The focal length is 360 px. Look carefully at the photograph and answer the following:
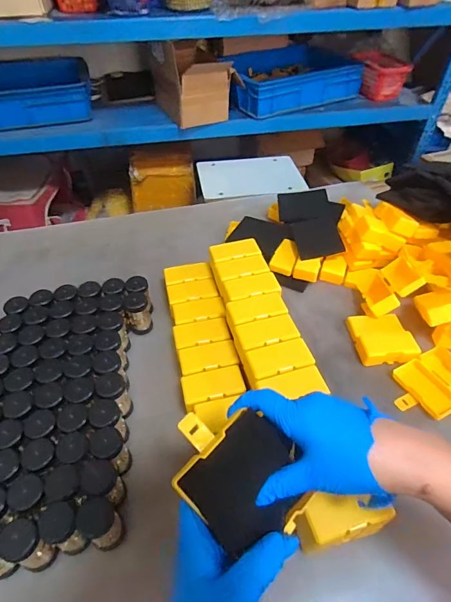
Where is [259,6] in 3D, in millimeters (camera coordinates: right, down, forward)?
(102, -871, 1074)

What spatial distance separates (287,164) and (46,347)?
102.5 centimetres

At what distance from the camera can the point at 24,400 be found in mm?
438

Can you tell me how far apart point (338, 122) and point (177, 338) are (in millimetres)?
1234

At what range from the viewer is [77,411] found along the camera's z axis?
0.424 m

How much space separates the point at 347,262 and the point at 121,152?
4.372 ft

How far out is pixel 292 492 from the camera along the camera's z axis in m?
0.275

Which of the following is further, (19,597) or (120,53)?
(120,53)

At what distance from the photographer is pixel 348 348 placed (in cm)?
56.1

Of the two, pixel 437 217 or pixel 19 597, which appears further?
pixel 437 217

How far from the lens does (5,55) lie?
3.812 ft

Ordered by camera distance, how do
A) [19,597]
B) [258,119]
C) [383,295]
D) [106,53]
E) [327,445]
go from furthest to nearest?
[106,53] → [258,119] → [383,295] → [19,597] → [327,445]

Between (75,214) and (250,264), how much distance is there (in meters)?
1.359

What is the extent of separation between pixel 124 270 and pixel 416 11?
1230 millimetres

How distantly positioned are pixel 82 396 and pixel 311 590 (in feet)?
1.047

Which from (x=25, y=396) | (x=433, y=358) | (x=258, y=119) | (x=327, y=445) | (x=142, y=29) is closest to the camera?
(x=327, y=445)

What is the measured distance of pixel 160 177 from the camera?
1.376 m

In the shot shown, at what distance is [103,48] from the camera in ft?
4.858

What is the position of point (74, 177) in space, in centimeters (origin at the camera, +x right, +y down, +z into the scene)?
(-67.2, -54.9, 161.7)

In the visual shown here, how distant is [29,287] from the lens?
24.63 inches

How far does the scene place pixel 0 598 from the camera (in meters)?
0.356

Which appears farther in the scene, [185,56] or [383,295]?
[185,56]

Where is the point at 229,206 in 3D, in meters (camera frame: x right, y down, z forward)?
(0.008, -0.202, 0.779)
